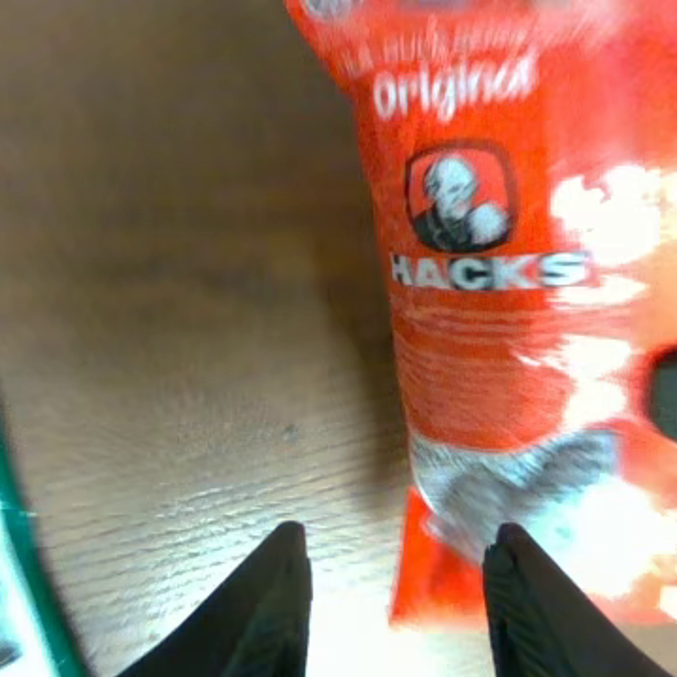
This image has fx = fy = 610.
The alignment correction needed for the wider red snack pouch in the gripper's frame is 1.0in to the right and 2.2in up.
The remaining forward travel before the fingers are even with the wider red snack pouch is 1.0in.
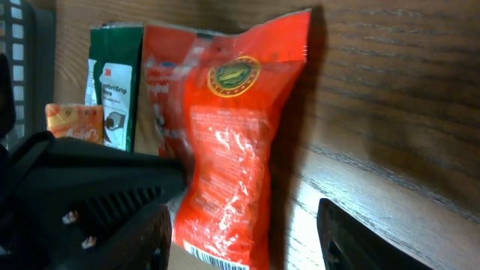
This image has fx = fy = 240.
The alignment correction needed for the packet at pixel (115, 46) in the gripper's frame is 5.4in to the left and 1.9in up.
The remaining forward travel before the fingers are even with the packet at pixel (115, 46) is 8.3in.
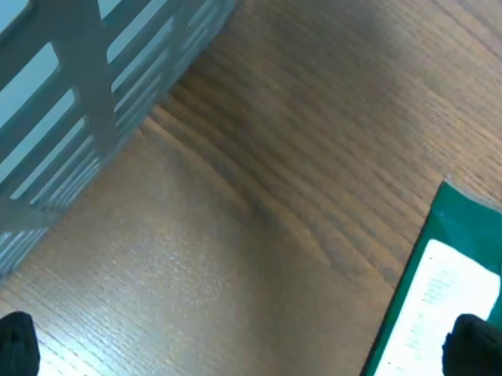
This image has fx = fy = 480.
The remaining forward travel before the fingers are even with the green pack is 6.9in.
